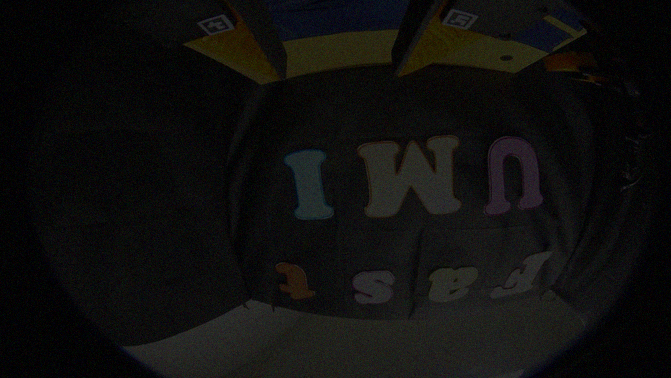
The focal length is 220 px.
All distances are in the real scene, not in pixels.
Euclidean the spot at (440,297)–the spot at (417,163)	739 mm
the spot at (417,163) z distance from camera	751 mm
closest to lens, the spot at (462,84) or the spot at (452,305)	the spot at (462,84)
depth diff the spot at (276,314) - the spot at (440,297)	661 mm
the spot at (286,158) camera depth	903 mm
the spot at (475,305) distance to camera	769 mm
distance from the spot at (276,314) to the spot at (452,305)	1377 mm
